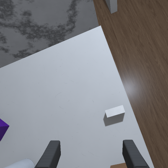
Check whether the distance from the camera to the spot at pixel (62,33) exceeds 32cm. yes
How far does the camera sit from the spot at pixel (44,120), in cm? approx. 34.2cm
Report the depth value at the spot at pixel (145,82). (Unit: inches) approx. 44.1in
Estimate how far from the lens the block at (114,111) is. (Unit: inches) approx. 10.8in
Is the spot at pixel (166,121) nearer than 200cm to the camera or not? yes
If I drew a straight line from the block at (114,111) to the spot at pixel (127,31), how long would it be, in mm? approx. 1234mm
